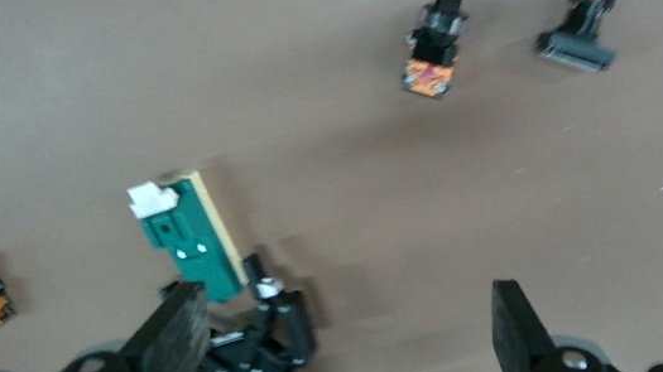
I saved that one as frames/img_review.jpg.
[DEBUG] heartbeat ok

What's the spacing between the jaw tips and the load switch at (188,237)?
Estimated at 30.2 cm.
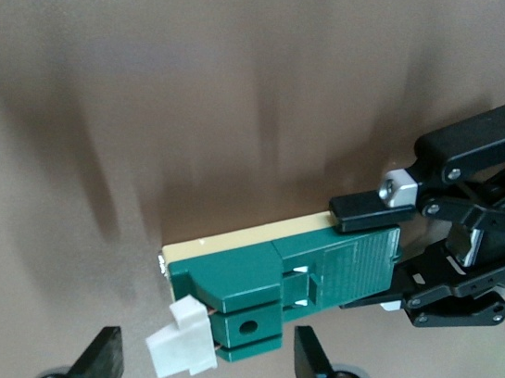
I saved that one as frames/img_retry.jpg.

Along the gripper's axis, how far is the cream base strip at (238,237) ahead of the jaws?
2.7 cm more.
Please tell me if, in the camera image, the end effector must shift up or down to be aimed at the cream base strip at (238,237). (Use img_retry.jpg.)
Should be up.
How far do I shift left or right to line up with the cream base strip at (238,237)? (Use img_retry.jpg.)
1.5 cm right, approximately.
